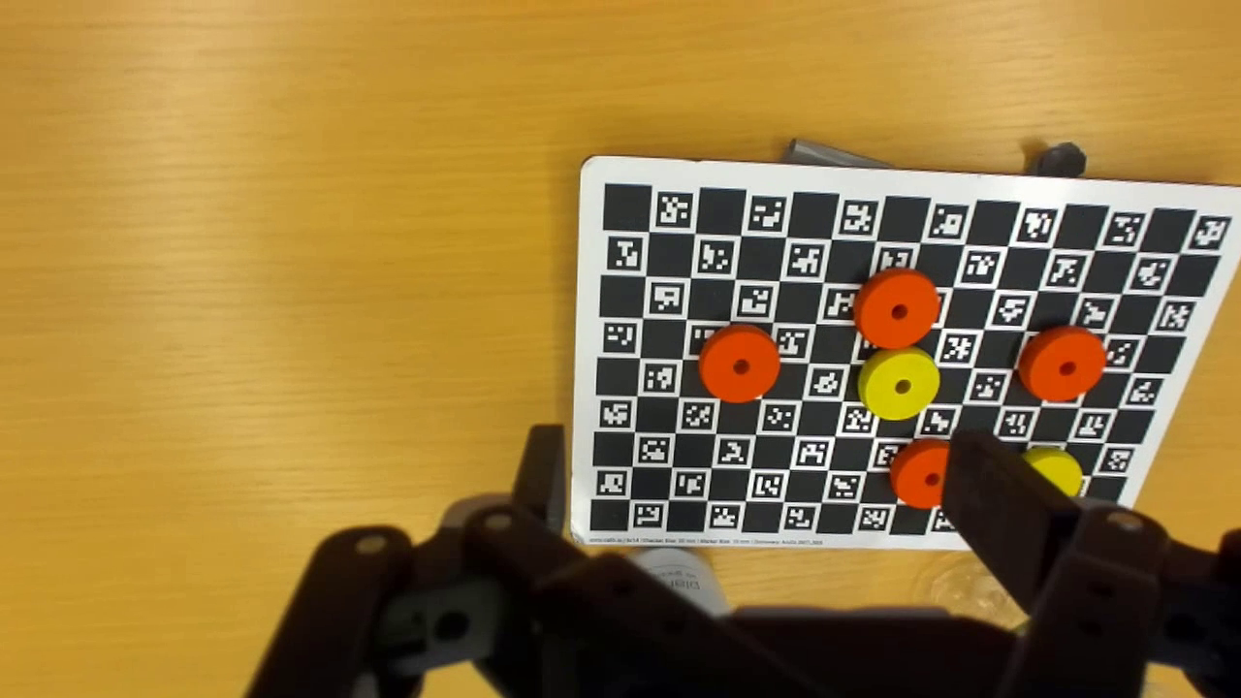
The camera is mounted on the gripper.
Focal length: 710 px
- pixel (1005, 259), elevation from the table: 19 mm
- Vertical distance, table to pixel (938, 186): 21 mm
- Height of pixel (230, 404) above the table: 0 mm
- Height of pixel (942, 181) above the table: 21 mm
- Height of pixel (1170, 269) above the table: 19 mm
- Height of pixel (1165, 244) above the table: 19 mm
